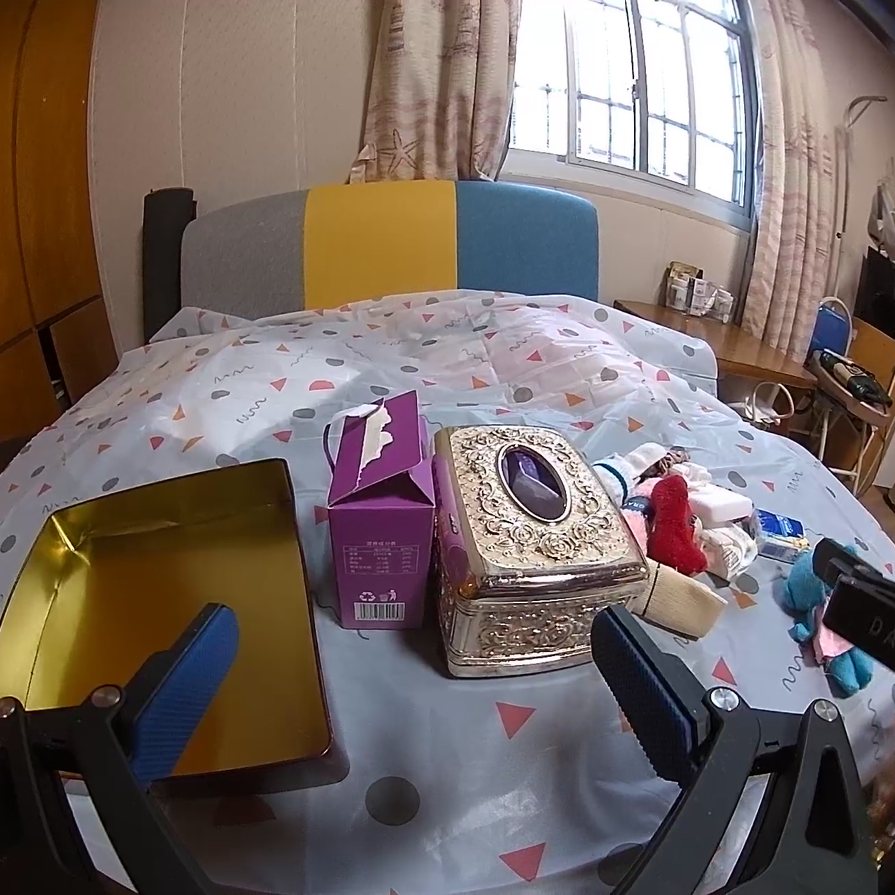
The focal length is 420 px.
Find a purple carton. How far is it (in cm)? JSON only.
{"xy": [381, 504], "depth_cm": 23.0}
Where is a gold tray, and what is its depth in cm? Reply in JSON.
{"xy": [116, 573], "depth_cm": 32.5}
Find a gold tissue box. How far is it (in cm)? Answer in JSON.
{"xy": [533, 545], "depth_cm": 22.8}
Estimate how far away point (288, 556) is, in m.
0.349
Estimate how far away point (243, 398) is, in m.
0.570
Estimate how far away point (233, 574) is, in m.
0.332
